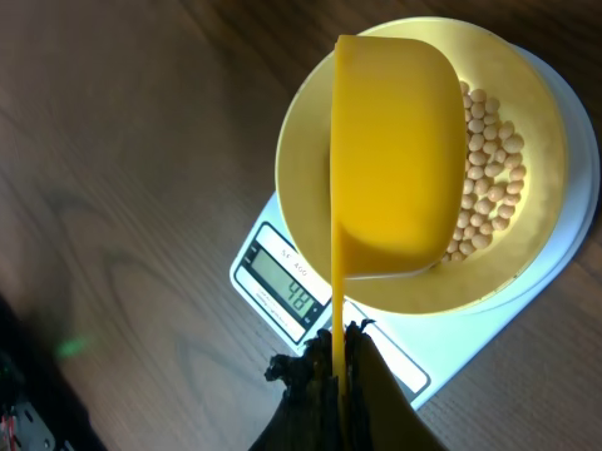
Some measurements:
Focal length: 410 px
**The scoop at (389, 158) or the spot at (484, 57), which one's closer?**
Closer: the scoop at (389, 158)

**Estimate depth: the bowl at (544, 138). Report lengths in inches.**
The bowl at (544, 138) sits about 5.5 inches away.

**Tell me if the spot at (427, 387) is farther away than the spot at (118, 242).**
No

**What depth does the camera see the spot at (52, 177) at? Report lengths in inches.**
About 16.4 inches from the camera.

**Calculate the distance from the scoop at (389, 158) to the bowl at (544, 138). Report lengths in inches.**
Estimated: 3.5 inches.

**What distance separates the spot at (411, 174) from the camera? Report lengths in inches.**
Maybe 3.5 inches.

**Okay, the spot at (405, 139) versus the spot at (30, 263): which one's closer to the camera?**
The spot at (405, 139), I think.

